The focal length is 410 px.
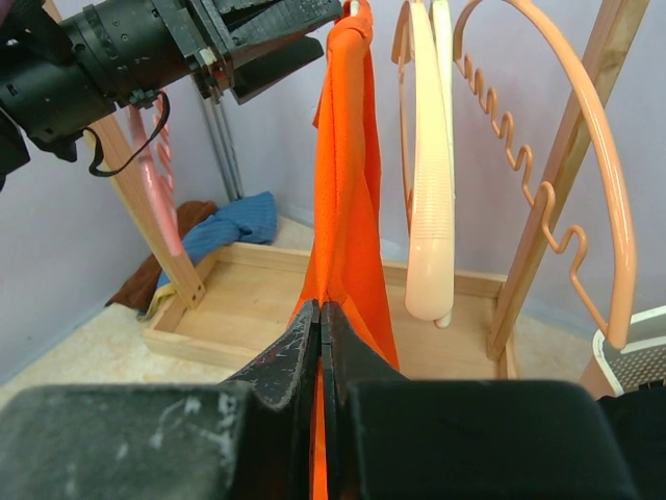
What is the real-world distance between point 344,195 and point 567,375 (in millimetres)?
581

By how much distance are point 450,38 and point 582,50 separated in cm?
29.2

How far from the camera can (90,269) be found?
2.535 ft

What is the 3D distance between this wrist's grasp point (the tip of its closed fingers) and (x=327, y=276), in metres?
0.01

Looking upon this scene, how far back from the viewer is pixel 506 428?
0.104ft

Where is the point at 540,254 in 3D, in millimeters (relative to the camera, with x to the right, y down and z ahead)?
(226, 1, 441)

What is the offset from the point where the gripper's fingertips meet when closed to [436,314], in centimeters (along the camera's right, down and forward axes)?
(6.1, 1.3, 7.6)

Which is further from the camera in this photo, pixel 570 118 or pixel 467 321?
pixel 467 321

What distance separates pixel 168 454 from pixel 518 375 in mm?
600

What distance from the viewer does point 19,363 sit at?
68.7cm

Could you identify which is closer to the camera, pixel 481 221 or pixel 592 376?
pixel 592 376

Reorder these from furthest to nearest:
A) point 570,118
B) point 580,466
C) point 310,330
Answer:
point 570,118, point 310,330, point 580,466

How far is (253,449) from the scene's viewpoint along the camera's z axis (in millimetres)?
37

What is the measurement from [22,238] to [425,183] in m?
0.70

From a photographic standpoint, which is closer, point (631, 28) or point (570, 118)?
point (631, 28)

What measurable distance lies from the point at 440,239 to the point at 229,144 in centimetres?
80.0

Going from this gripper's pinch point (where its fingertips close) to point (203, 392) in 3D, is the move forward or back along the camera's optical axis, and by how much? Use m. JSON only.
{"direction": "back", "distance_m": 0.116}

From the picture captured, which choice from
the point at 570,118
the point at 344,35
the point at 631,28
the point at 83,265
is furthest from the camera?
the point at 83,265

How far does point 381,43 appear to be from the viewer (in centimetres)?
59.0

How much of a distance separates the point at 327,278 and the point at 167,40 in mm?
194

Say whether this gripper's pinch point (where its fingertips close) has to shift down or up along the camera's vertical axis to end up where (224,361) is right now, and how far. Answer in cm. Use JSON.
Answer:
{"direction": "down", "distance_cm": 14.8}

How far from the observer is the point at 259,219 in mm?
831

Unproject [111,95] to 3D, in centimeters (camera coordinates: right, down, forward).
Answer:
(-14.0, -10.0, 25.5)

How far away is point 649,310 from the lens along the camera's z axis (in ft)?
1.45

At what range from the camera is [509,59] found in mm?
509

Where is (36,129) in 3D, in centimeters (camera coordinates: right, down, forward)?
(-18.0, -7.5, 24.4)

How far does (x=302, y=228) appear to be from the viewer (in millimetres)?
889
